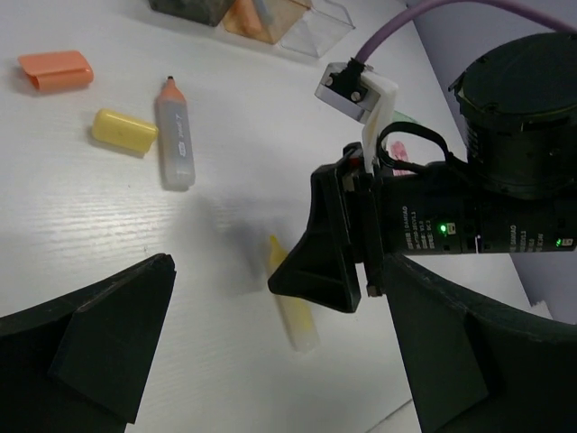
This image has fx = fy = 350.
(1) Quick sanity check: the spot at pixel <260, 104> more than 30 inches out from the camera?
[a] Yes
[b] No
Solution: b
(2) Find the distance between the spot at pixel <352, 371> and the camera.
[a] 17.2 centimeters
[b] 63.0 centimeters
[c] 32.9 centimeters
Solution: c
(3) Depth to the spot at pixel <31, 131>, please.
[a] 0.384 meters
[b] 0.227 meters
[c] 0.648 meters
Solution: b
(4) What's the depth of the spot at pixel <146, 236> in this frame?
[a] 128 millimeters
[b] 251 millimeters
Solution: b
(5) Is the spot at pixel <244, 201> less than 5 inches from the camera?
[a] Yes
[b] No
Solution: b
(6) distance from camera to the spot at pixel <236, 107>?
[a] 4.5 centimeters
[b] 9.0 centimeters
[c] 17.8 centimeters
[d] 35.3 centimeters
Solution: d
